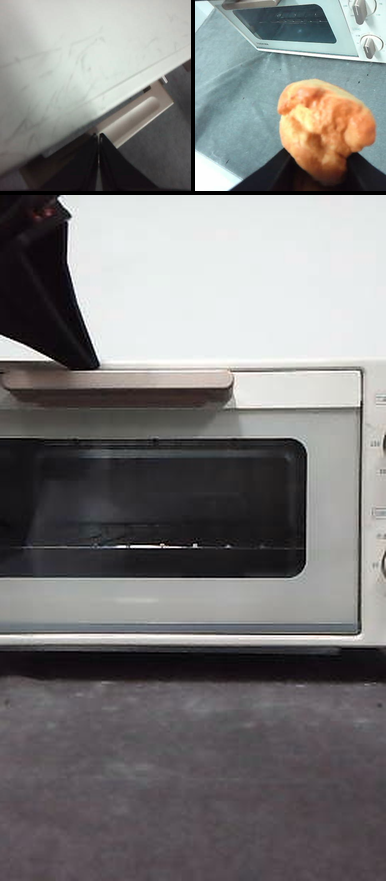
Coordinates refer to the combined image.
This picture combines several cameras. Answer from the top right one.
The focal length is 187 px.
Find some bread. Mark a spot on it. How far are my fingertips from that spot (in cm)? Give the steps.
Where the fingertips would meet: pixel (318, 143), depth ≈ 12.3 cm
Bread: pixel (325, 129), depth ≈ 8.6 cm
Ahead = object depth − fingertip depth = 8.6 − 12.3 = -3.7 cm
Right of the fingertips ≈ 0.3 cm
Down from the fingertips ≈ -1.6 cm
Distance = √(ahead² + right² + down²) = √((-3.7)² + 0.3² + (-1.6)²) = 4.0 cm
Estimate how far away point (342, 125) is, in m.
0.087
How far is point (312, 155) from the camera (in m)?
0.084
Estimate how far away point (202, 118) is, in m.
0.517
